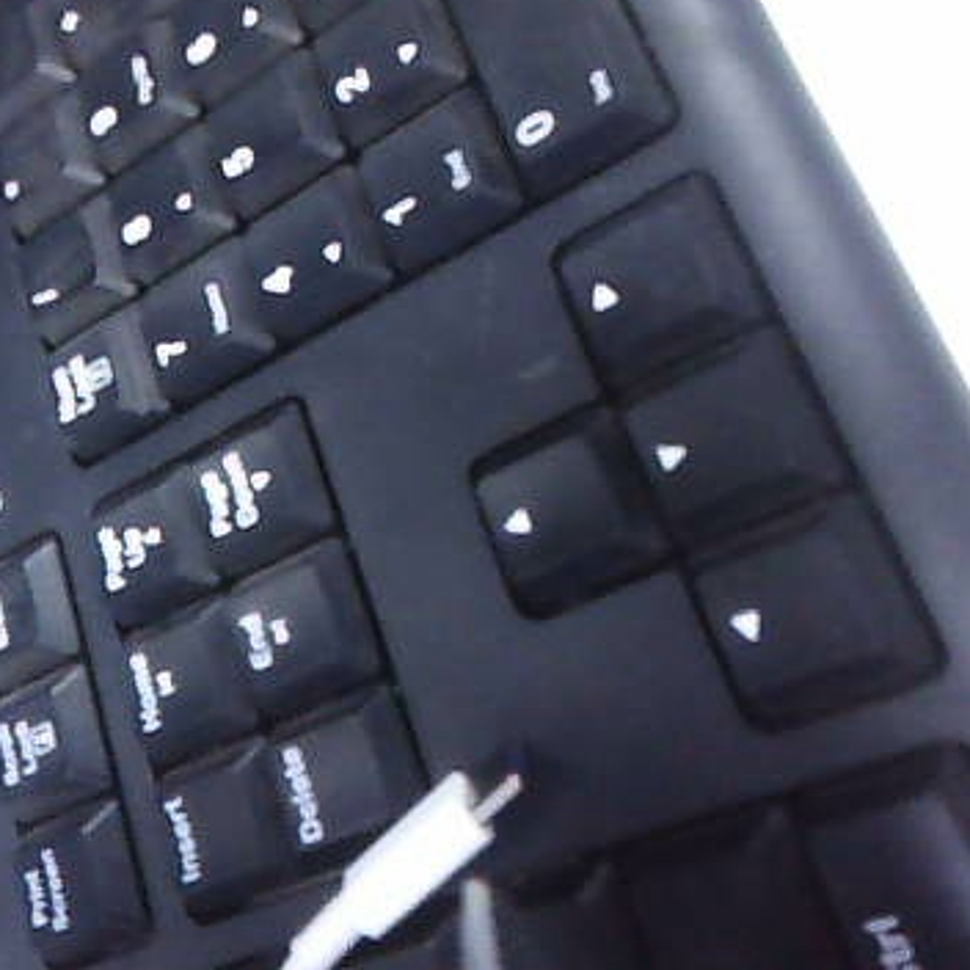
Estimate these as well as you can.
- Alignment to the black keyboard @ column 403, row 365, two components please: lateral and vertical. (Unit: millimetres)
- right 18mm, up 12mm
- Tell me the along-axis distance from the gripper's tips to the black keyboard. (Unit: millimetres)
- 67mm
